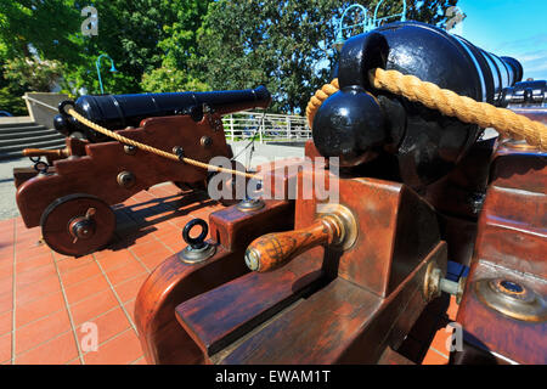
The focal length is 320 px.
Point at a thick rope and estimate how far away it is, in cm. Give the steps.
Position in the image: (157, 150)
Opposite edges: (67, 111), (259, 179)
Apparent span = √((259 - 67)² + (179 - 111)²) = 204 px
Actual span ≈ 135.1 cm
Depth = focal length · actual span / apparent span = 320 · 135.1 / 204 = 211.9 cm
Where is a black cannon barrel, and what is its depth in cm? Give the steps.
Position in the image: (154, 108)
Opposite edges: (55, 118), (269, 96)
Apparent span = √((269 - 55)² + (118 - 96)²) = 215 px
Actual span ≈ 151.5 cm
Depth = focal length · actual span / apparent span = 320 · 151.5 / 215 = 225.5 cm
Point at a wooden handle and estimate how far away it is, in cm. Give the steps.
Position in the image: (288, 244)
Opposite edges: (246, 261), (338, 225)
Apparent span = √((338 - 246)² + (261 - 225)²) = 99 px
Actual span ≈ 21.4 cm
Depth = focal length · actual span / apparent span = 320 · 21.4 / 99 = 69.2 cm
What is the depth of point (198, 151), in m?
2.44
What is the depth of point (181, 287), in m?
0.91
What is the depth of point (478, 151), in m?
1.08
